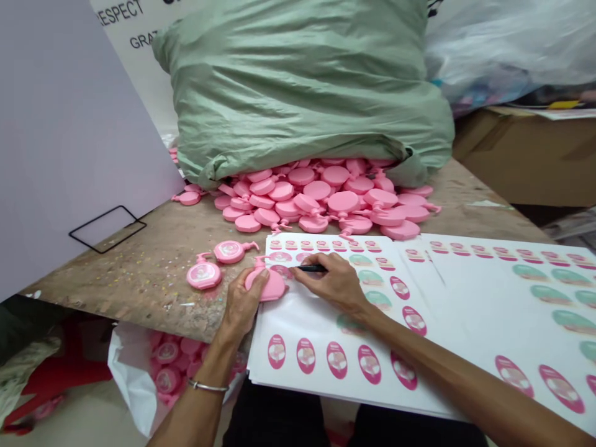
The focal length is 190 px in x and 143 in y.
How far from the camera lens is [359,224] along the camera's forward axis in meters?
0.496

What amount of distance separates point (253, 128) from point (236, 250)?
0.400m

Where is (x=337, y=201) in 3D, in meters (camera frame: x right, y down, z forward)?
(0.086, -0.070, 0.500)

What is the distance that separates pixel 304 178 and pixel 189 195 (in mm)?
359

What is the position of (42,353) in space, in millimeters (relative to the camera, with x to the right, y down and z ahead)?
(-783, 549, 412)

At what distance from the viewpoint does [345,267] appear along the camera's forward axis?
320 mm

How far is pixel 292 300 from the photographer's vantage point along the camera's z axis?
34.5 cm

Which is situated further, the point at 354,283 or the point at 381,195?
the point at 381,195

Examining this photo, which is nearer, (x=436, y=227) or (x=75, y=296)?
(x=75, y=296)

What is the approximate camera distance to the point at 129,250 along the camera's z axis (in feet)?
1.300

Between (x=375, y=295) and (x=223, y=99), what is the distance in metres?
0.668

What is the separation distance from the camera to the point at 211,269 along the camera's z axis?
0.356 metres

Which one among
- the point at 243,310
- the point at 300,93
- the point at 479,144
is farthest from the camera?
the point at 479,144

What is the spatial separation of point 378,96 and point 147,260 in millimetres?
728

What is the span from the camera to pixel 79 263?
349mm

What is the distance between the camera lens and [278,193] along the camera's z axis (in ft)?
1.616

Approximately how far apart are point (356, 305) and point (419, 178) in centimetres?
45.6

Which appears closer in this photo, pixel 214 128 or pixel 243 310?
pixel 243 310

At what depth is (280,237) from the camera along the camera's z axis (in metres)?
0.459

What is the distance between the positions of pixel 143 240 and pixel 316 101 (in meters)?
0.629

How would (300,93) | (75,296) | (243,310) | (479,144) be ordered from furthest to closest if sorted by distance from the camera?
(479,144)
(300,93)
(75,296)
(243,310)

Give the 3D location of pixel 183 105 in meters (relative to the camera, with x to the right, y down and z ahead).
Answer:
(-0.328, -0.460, 0.493)

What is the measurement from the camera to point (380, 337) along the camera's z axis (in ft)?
0.973
